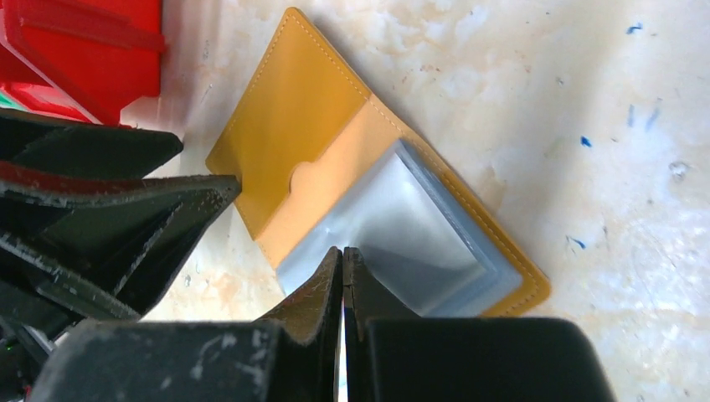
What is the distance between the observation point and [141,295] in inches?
6.33

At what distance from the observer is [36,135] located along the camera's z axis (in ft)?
0.543

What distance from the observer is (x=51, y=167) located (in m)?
0.176

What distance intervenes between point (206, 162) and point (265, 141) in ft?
0.172

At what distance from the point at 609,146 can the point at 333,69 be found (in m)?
0.110

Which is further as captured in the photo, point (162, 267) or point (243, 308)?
point (243, 308)

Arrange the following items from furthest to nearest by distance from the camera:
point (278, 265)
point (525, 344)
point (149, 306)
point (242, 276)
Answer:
point (242, 276) > point (278, 265) > point (149, 306) > point (525, 344)

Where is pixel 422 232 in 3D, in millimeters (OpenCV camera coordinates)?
(26, 11, 140)

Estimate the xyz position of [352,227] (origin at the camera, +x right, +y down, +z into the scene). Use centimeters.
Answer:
(-0.1, 1.0, 15.8)

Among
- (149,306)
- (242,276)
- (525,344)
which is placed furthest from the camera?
(242,276)

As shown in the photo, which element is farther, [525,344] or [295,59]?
[295,59]

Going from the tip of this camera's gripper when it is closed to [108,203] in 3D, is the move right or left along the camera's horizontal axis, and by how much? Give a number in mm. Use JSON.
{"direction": "left", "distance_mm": 84}

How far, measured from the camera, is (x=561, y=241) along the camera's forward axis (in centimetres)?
12.6

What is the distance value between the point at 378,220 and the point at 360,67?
0.222 ft

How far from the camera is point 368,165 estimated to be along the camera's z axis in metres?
0.156

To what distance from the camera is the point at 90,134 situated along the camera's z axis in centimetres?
18.1

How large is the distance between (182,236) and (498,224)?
0.144 m

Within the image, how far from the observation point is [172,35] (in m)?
0.222

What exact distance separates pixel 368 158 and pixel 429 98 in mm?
35

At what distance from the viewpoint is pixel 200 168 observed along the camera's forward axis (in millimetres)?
221

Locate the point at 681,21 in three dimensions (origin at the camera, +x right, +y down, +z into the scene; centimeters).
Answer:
(9.5, -5.3, 10.4)

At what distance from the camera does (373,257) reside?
6.03 inches

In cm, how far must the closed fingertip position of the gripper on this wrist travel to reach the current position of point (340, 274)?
3.4

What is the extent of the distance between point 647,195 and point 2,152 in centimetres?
25.3

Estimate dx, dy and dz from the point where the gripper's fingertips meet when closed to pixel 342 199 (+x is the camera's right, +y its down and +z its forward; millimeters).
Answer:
(-2, -22, 14)

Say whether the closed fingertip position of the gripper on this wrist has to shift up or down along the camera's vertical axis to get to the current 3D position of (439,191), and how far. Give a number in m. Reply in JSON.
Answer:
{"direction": "up", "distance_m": 0.025}
